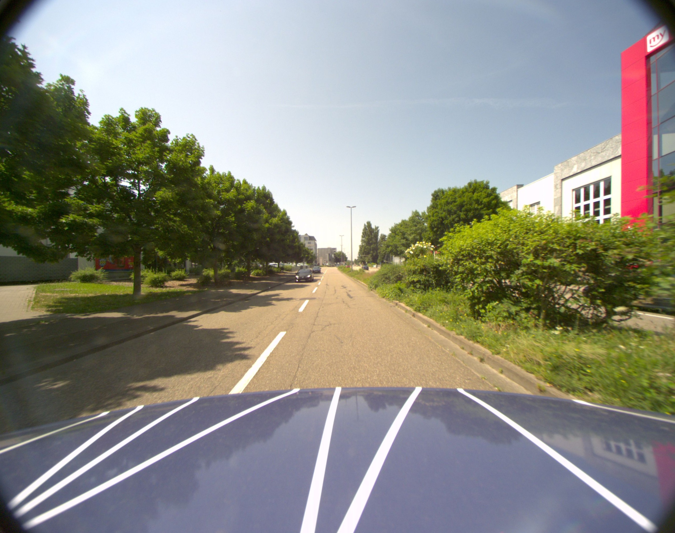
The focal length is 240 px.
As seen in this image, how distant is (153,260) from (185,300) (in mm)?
3919

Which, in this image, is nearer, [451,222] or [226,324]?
[226,324]

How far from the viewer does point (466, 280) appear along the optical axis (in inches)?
203

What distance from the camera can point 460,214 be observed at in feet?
89.8

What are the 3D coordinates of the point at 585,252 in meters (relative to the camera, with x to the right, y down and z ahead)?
(4.20, -0.29, 4.04)

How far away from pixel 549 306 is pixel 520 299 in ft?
2.56

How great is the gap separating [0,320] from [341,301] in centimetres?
1115

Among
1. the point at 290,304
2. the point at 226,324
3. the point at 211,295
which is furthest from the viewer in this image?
the point at 211,295

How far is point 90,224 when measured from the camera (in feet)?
25.3

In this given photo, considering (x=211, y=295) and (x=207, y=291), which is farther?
(x=207, y=291)

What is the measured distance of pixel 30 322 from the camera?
7087 mm

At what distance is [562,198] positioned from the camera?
28265 mm

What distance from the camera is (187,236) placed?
39.6 feet

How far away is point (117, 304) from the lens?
9.97 meters

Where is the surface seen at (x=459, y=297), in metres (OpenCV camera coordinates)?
(2.74, 0.63, 5.37)

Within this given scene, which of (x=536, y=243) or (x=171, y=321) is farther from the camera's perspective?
(x=171, y=321)

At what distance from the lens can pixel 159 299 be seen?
11533 mm

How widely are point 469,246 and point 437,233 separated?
92.5 ft

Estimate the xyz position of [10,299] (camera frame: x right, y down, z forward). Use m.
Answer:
(-13.15, 1.21, 9.49)

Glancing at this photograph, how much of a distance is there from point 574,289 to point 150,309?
42.2 ft

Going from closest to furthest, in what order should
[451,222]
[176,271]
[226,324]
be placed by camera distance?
[226,324] < [176,271] < [451,222]

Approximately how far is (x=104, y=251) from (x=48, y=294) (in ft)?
22.4

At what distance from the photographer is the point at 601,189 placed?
2400 centimetres
